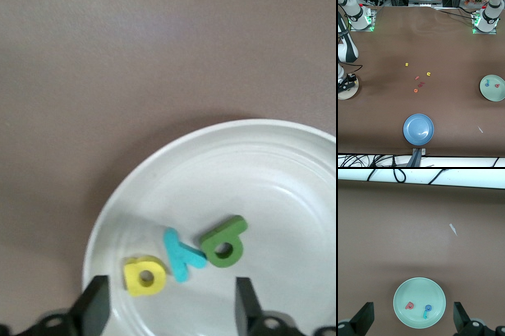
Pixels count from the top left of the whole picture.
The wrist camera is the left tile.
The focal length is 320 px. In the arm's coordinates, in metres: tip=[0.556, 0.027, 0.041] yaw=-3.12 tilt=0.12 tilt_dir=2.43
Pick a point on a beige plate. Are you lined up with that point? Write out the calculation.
Beige plate: at (324, 226)
Going straight down, the gripper lands at: (172, 260)
Error right in the image ≈ 0.100 m
Error up in the image ≈ 0.018 m
Image right, in the arm's axes = (cos(yaw), sin(yaw)) = (cos(-3.12), sin(-3.12)) = (-1.000, -0.022)
Image up, in the arm's axes = (-sin(yaw), cos(yaw)) = (0.022, -1.000)
Move = error right * image right + error up * image up = 0.100 * (-1.000, -0.022) + 0.018 * (0.022, -1.000) = (-0.100, -0.020) m
New position = tip + move = (0.556, 0.027) + (-0.100, -0.020) = (0.456, 0.007) m
Distance to move = sqrt((-0.100)^2 + (-0.020)^2) = 0.102 m
Lined up (within 0.02 m)? 0.102 >= 0.02, so no
